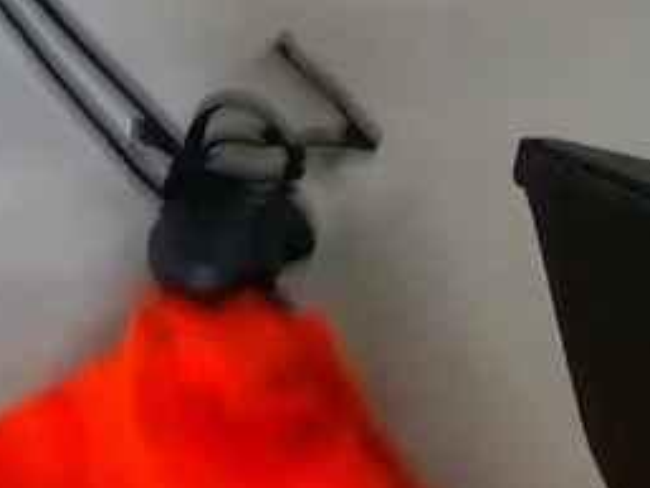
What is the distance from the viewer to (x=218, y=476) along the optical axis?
11.1cm

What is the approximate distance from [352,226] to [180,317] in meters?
0.028

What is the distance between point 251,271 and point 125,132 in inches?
1.23

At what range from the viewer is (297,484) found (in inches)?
4.38

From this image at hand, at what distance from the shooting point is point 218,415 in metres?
0.113

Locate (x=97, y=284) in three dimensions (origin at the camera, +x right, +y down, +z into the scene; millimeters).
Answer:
(-30, 6, 131)

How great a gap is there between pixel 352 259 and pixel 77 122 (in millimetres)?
43

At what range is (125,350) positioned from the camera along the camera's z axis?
0.399 feet

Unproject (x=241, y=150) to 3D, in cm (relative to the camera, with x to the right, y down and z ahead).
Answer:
(-1.2, -1.3, 13.9)

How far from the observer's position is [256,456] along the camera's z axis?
112 millimetres

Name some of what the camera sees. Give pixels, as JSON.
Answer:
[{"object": "black cord lock", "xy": [226, 241]}]

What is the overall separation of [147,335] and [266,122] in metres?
0.037

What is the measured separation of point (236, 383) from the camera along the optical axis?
11.3cm

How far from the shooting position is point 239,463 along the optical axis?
0.112 metres

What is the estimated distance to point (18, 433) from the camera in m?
0.119
